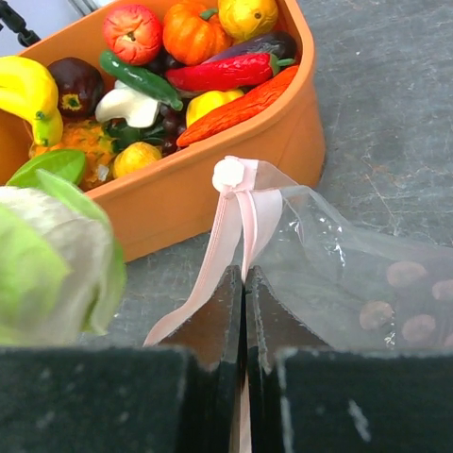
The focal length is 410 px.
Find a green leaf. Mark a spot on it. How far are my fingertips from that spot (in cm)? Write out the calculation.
Where the fingertips would meet: pixel (244, 274), depth ≈ 15.0 cm
Green leaf: pixel (63, 162), depth ≈ 43.7 cm
Ahead = object depth - fingertip depth = 43.7 - 15.0 = 28.7 cm
Right of the fingertips ≈ -19.8 cm
Down from the fingertips ≈ -8.7 cm
Distance = √(ahead² + right² + down²) = √(28.7² + (-19.8)² + (-8.7)²) = 35.9 cm
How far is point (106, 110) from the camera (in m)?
0.50
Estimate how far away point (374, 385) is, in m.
0.03
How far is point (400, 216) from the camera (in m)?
0.42
